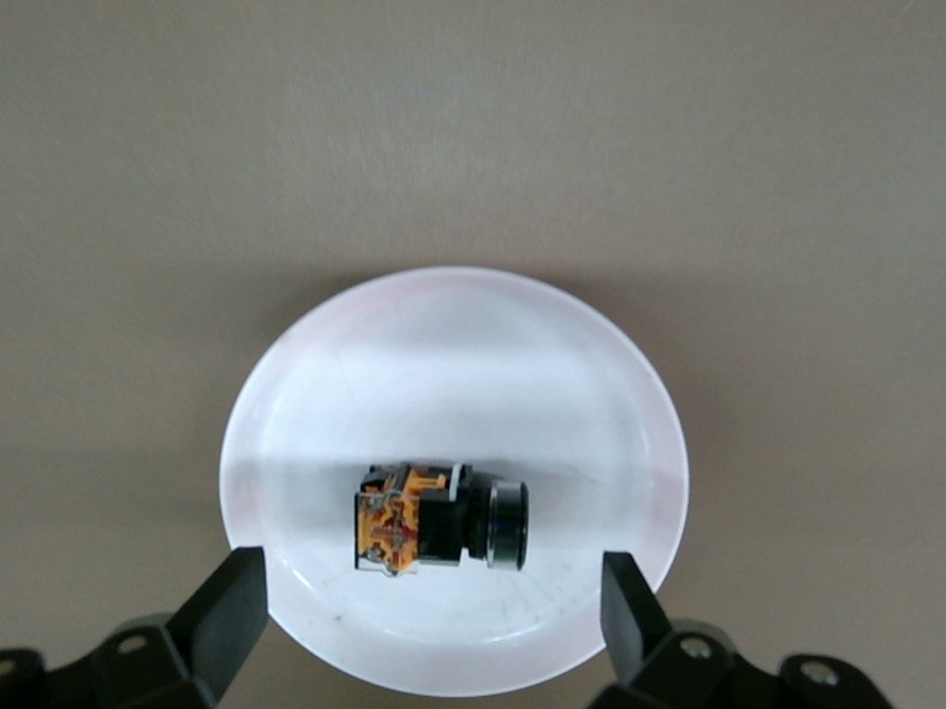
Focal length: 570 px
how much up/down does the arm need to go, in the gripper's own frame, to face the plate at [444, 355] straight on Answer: up by 5.3 centimetres
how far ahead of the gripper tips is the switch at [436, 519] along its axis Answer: approx. 5.0 centimetres
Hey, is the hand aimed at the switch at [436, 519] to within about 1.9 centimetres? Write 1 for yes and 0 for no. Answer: 1
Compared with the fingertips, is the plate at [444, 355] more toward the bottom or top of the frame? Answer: top
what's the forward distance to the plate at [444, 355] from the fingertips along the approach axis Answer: approx. 7.0 centimetres
